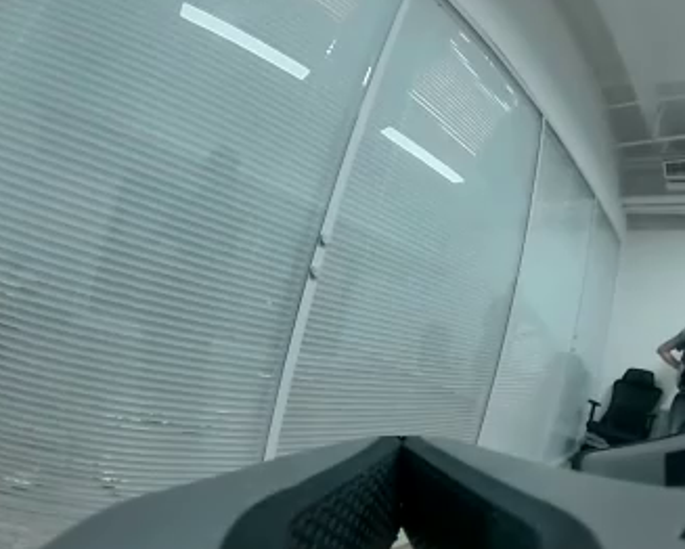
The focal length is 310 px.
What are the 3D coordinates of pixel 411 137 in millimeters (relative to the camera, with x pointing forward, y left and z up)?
(1061, -238, 496)

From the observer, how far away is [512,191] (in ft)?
4.647

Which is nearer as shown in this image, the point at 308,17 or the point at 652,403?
the point at 308,17

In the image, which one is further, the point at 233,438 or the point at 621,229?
the point at 621,229

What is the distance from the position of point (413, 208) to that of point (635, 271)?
3.408 metres

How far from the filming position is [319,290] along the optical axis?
3.011ft

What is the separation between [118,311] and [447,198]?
3.671ft

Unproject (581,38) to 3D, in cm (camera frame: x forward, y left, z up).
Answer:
(181.9, -192.2, 202.8)

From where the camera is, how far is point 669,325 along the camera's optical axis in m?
2.231

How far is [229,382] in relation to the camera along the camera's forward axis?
0.801 metres

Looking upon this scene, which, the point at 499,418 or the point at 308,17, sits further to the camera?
the point at 499,418

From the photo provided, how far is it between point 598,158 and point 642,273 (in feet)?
5.191

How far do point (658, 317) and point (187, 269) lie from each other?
4.037 metres

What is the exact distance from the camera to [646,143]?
7.434 feet

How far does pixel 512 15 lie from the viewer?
134.7 centimetres

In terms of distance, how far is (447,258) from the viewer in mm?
1187

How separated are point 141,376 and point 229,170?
53.9cm

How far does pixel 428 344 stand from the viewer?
3.799 feet

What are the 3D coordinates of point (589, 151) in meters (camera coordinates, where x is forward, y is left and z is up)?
(1.998, -1.974, 1.024)

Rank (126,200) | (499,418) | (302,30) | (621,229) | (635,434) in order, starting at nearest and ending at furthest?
1. (126,200)
2. (302,30)
3. (499,418)
4. (635,434)
5. (621,229)

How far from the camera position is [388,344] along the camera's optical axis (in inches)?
41.62

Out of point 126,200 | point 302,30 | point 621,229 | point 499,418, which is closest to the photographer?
point 126,200

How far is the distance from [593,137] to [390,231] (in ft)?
8.093
